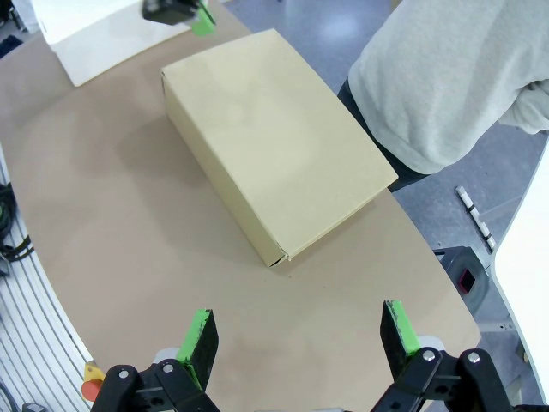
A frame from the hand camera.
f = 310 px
**I'd like the distance from the camera to the surface at column 346, row 348.
A: 9 in B: 19 in**
B: 19 in

**Report the point-to-point distance between the box at column 267, row 154 and the surface at column 370, row 32.
A: 287 in B: 91 in C: 162 in**
B: 91 in

**camera to the surface at column 298, row 16 distance pls
A: 37 in B: 79 in**
B: 79 in

